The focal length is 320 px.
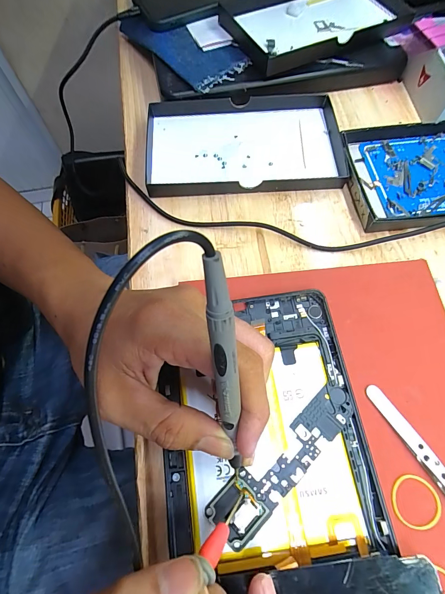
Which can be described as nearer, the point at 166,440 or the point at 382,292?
the point at 166,440

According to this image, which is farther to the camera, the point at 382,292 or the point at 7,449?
the point at 7,449

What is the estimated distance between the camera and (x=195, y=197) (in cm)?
28.5

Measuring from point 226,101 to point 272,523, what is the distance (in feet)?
1.132

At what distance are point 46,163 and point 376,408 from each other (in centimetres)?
116.5

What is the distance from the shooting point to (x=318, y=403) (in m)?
0.203

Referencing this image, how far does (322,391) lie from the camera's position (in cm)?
20.6

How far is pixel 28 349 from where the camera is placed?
397 millimetres

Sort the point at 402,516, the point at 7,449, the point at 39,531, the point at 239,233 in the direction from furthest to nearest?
the point at 7,449 > the point at 39,531 > the point at 239,233 > the point at 402,516

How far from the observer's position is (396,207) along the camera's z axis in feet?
0.865

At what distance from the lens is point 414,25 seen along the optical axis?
30.2 centimetres

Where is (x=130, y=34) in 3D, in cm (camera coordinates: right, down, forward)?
(-10.5, -30.2, 36.3)

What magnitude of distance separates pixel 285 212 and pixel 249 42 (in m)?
0.200

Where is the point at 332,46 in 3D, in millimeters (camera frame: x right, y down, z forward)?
(108, -247, 311)

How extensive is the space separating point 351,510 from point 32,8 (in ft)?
3.394

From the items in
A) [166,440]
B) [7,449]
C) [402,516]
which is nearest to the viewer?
[166,440]

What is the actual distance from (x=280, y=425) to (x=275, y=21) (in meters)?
0.437

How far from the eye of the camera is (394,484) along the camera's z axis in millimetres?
190

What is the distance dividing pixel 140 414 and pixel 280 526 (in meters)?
0.108

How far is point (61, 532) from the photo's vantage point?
0.291m

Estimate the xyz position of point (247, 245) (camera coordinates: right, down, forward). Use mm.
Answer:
(21, -43, 263)

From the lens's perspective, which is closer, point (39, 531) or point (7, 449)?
point (39, 531)

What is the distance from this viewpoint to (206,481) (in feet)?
0.620
